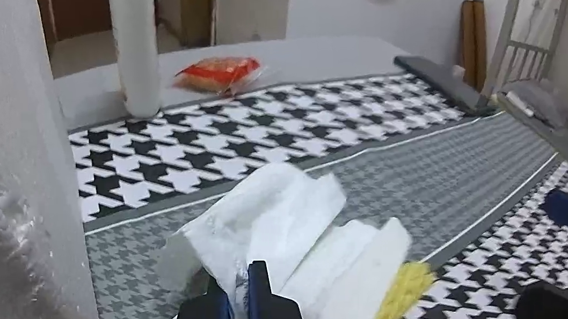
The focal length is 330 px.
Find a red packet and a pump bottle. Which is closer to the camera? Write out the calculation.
Red packet: at (218, 73), depth ≈ 32.0 cm
Pump bottle: at (132, 27), depth ≈ 23.3 cm
Compare the depths: 23.3 < 32.0
Closer: pump bottle
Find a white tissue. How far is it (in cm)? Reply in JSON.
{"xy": [289, 221], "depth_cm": 15.0}
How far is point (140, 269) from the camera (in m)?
0.17
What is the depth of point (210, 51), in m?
0.42
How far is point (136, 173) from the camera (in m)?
0.23
